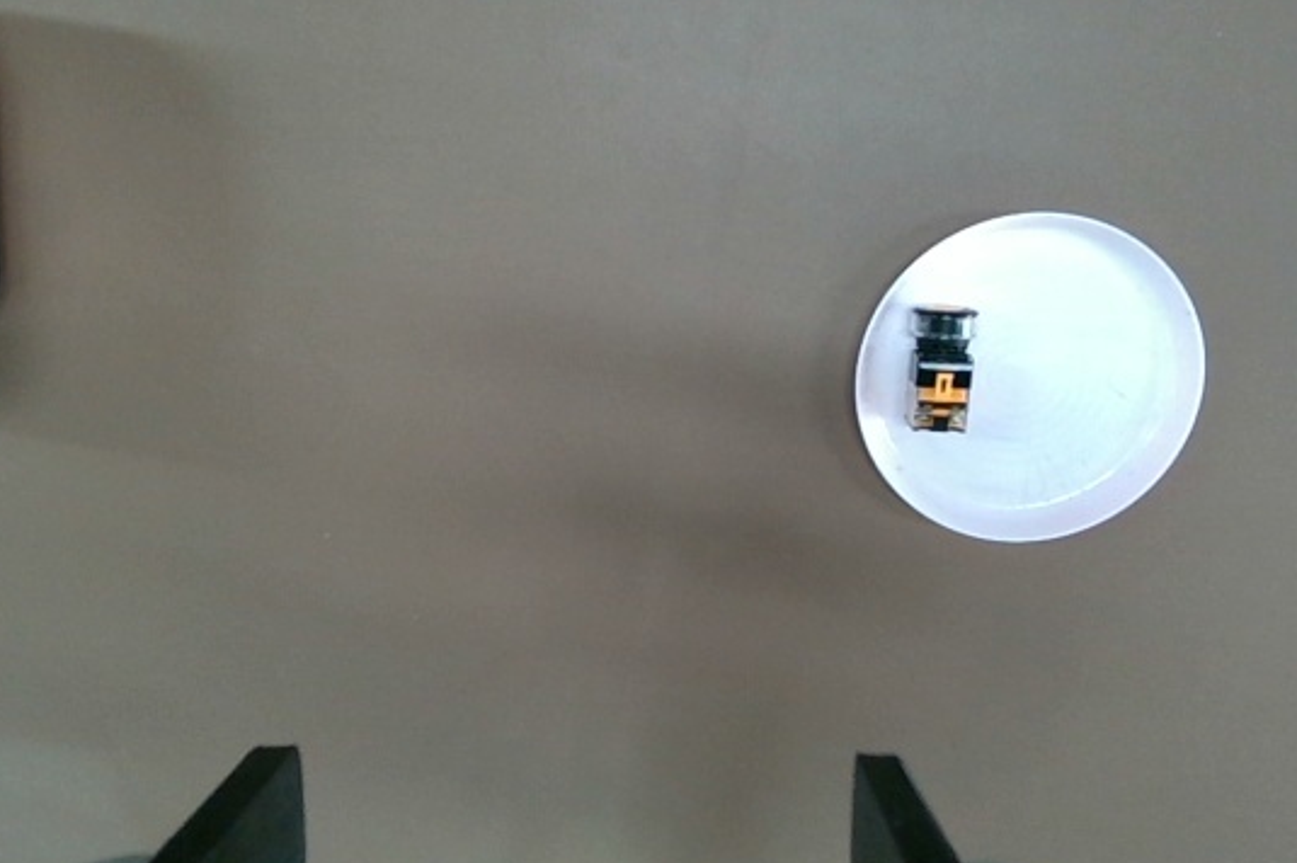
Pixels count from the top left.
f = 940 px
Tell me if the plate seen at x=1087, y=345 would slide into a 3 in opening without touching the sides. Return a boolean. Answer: False
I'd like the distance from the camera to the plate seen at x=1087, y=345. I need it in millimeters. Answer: 518 mm.
